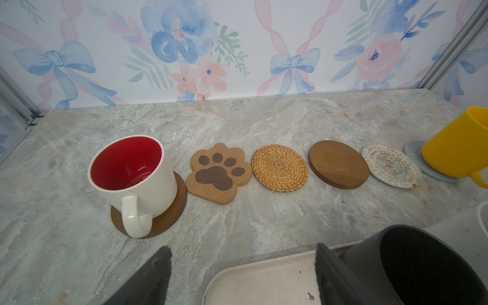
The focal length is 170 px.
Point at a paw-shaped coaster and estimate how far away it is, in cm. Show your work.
Pixel: (221, 168)
Edges: (190, 164), (248, 181)
Span in the image = √((248 - 190)² + (181 - 164)²) = 60 px
Real span ≈ 11.1 cm
Depth = focal length × real span / span in the image = 170 × 11.1 / 60 = 31.4 cm
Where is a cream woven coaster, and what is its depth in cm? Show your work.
Pixel: (280, 169)
Edges: (251, 158), (306, 178)
Span in the image = √((306 - 251)² + (178 - 158)²) = 59 px
Real span ≈ 10.7 cm
Depth = focal length × real span / span in the image = 170 × 10.7 / 59 = 30.8 cm
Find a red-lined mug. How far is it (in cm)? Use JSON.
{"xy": [131, 175], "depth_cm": 25.4}
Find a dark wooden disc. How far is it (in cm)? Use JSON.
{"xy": [338, 164], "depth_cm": 32.6}
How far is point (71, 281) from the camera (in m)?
0.206
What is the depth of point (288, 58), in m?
0.469
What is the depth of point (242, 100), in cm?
47.7
